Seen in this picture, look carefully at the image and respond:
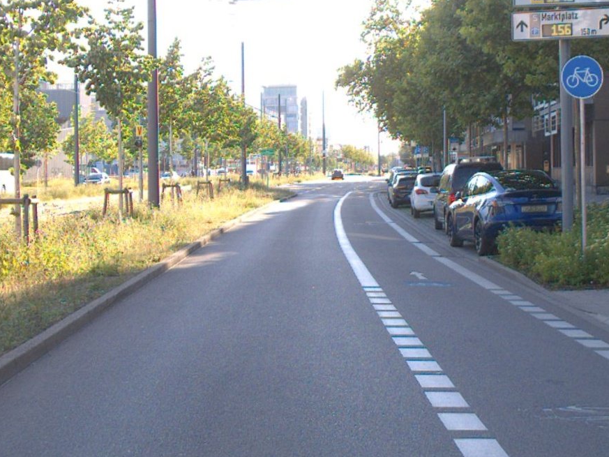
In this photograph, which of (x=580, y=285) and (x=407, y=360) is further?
(x=580, y=285)

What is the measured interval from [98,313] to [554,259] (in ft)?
24.9

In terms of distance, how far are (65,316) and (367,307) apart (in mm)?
3717

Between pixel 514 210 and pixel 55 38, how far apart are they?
31.7 feet

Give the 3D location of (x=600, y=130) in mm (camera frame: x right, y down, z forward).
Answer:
(14146, -4439, 53618)

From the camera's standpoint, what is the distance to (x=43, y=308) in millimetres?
11481

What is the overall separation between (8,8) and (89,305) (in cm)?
678

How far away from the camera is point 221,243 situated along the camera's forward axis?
79.9ft

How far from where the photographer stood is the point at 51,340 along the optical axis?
9.70m

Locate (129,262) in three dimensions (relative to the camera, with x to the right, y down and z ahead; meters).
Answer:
(-2.69, 0.50, 17.39)

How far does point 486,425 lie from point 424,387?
1.32 metres

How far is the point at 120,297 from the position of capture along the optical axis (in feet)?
43.6

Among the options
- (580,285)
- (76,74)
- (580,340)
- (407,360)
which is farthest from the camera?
(76,74)

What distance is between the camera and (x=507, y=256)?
64.0ft

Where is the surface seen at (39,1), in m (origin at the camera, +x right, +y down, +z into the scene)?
(-3.96, -3.23, 16.70)

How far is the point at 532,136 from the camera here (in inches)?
2714

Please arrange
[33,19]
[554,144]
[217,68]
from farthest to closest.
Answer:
[554,144] > [217,68] > [33,19]

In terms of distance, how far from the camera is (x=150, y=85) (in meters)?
32.4

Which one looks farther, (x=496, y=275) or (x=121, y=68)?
(x=121, y=68)

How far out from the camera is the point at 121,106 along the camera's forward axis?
26.7 meters

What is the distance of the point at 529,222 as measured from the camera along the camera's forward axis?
2183cm

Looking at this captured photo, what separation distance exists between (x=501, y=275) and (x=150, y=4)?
1789 centimetres

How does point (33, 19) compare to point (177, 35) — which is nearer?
point (33, 19)
